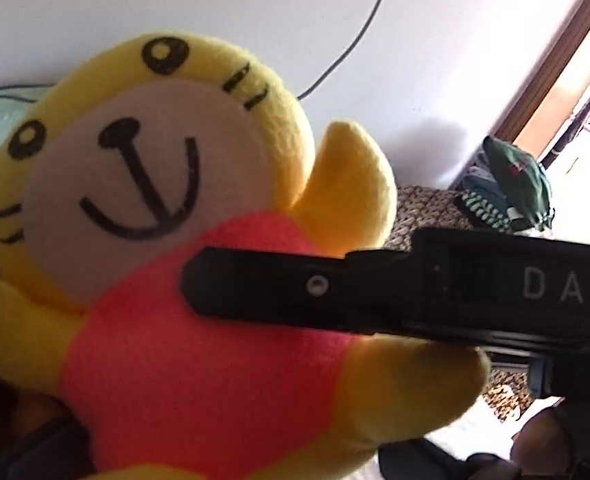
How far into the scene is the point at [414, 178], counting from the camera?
Roughly 1.315 m.

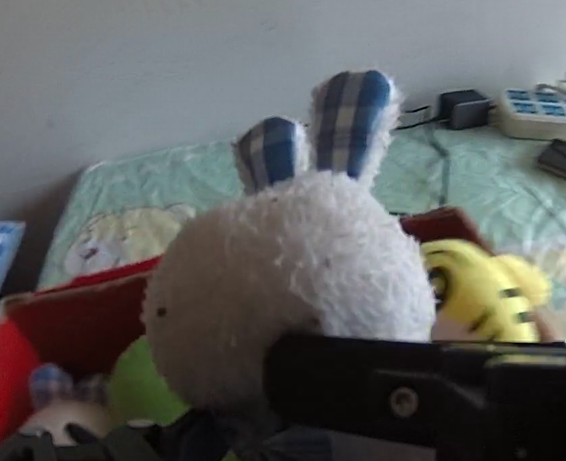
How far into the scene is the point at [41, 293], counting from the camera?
Roughly 0.280 m.

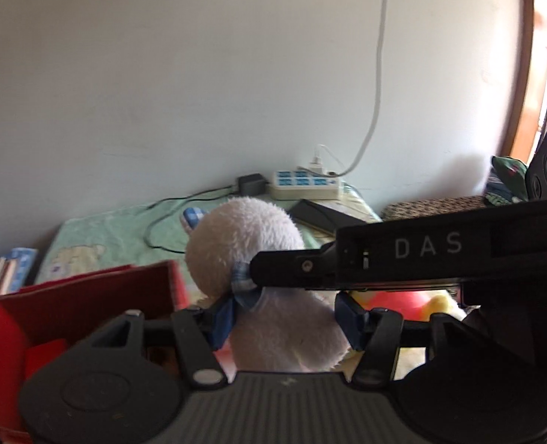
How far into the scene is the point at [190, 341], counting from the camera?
Roughly 0.077 m.

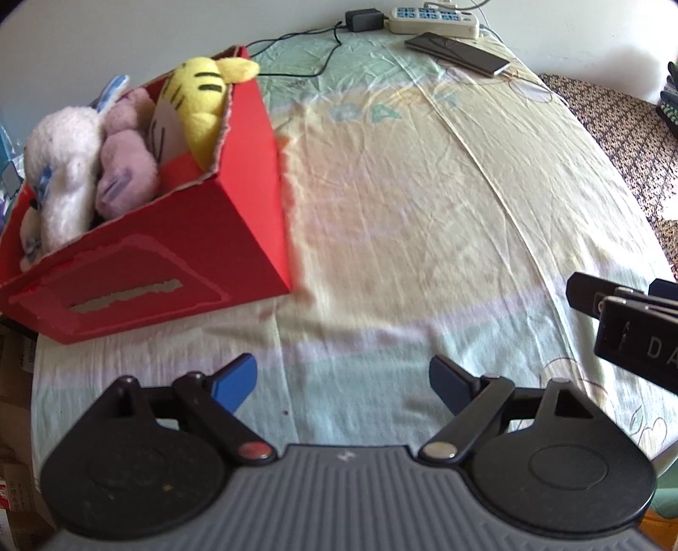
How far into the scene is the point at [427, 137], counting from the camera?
Roughly 0.302 m.

